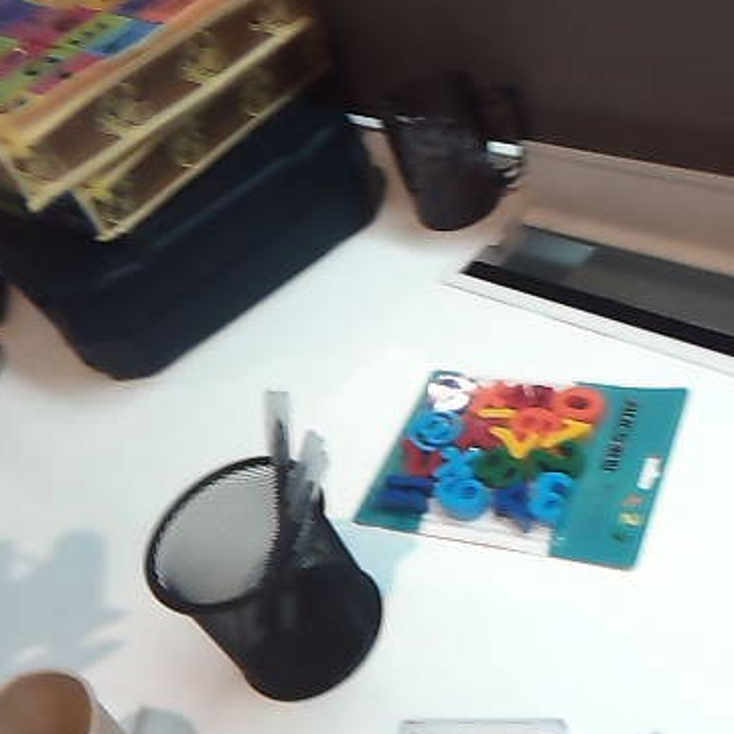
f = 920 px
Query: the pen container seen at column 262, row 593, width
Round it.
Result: It measures about 0.08 m.
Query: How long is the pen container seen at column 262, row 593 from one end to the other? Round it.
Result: I'd guess 0.13 m.
